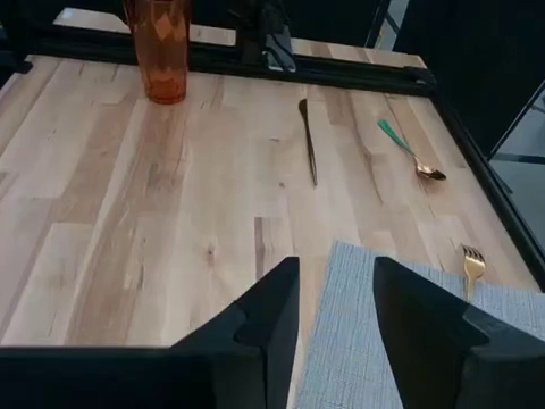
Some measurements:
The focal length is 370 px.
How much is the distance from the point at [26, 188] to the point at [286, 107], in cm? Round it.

Just about 39 centimeters.

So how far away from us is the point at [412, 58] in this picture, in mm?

823 millimeters from the camera.

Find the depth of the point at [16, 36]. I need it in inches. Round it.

It's about 24 inches away.

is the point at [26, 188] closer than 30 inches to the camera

Yes.

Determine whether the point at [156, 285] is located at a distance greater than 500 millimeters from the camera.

No.

